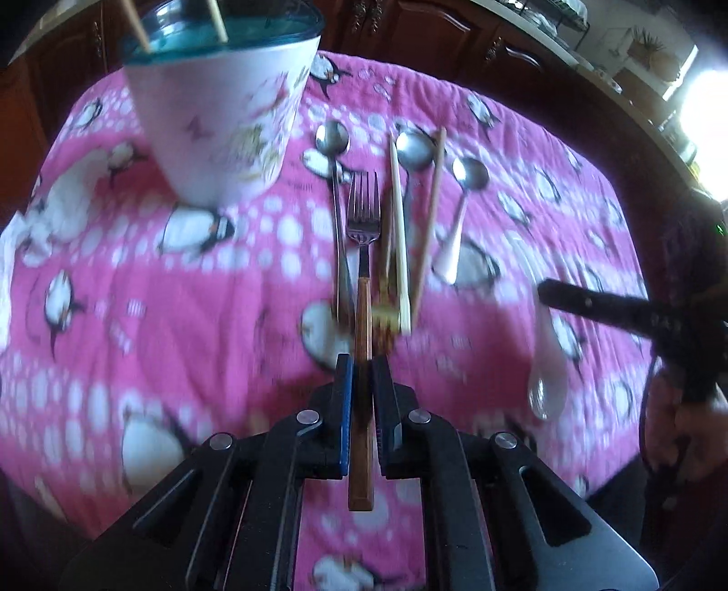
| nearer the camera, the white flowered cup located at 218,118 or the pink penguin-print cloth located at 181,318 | The white flowered cup. |
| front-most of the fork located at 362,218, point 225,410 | Point 225,410. |
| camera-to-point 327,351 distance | 14 cm. |
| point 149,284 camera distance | 13 cm. |
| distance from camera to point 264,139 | 13 cm. |
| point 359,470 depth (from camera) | 8 cm. |
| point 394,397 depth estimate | 9 cm. |
